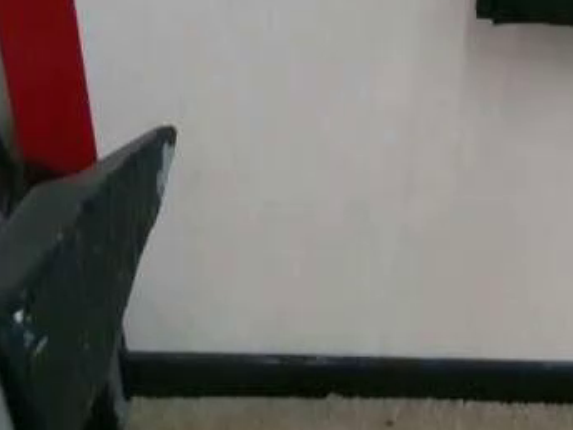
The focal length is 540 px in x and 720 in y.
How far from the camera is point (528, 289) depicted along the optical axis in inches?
24.94

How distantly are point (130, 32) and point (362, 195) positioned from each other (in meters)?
0.27

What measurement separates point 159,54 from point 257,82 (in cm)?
9.9

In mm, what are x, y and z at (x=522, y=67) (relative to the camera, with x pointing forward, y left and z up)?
(514, -239, 111)

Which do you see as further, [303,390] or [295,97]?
[303,390]

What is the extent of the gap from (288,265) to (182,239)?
0.412 ft

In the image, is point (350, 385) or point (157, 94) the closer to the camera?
point (157, 94)

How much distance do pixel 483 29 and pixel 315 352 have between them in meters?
0.37

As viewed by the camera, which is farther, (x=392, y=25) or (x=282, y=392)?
(x=282, y=392)

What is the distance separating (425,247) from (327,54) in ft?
0.70

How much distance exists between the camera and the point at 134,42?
54.1 centimetres

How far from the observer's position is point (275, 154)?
581mm

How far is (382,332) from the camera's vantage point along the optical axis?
68.1 cm

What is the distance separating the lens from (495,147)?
21.87 inches

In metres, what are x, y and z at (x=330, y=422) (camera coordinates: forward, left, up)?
(0.701, -0.060, -0.196)

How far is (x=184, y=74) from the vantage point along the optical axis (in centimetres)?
55.1

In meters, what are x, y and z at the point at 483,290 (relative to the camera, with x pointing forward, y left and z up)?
(0.640, -0.241, -0.069)

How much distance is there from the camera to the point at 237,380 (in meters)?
0.72

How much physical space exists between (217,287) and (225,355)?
8.3cm

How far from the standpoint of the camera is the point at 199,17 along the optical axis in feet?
1.72

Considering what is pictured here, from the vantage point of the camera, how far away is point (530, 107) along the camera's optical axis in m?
0.53
